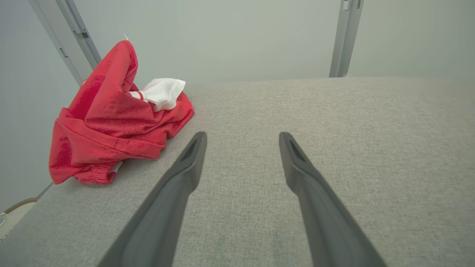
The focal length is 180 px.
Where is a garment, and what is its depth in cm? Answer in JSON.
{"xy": [107, 122], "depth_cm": 20.2}
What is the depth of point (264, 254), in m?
0.145
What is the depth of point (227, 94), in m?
0.363
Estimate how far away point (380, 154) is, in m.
0.199
